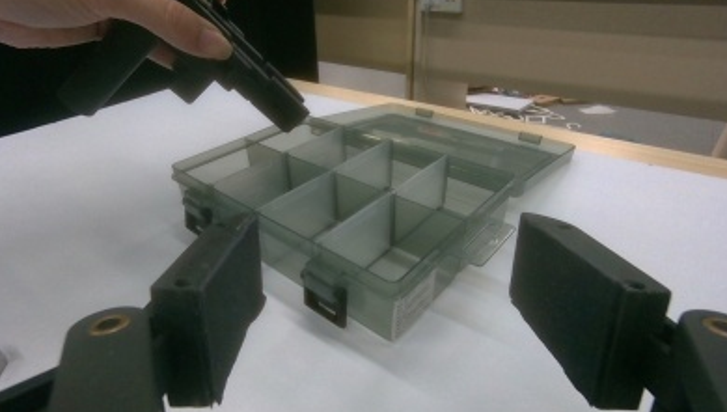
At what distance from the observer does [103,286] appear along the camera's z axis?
0.24m

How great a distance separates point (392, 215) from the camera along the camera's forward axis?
24.8 centimetres

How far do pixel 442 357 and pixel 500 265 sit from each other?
81 mm

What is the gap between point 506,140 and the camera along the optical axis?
392mm

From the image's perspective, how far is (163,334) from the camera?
0.07 metres

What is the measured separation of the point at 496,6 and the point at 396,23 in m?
0.42

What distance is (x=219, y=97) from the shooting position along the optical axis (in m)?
0.54

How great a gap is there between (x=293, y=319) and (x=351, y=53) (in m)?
1.91

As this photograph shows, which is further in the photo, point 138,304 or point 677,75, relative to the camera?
point 677,75

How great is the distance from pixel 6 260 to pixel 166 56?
175 mm

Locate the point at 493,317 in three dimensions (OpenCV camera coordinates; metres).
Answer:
(0.068, 0.059, 0.213)

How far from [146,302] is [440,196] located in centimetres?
20.2

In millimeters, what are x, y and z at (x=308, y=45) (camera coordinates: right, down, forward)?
(-204, -591, 1491)

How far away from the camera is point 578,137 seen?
1.492ft

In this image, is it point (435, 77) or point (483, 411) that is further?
point (435, 77)

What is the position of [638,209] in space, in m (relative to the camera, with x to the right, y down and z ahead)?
(0.199, 0.003, 0.298)

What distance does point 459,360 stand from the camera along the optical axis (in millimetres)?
191

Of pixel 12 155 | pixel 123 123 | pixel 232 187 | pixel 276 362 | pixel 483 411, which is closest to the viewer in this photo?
pixel 483 411

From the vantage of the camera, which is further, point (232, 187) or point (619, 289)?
point (232, 187)

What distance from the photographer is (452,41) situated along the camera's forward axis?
5.540 ft

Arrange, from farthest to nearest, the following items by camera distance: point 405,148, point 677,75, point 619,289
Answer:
point 677,75
point 405,148
point 619,289

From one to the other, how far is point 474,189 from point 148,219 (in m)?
0.24

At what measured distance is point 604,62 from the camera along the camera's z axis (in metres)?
1.45
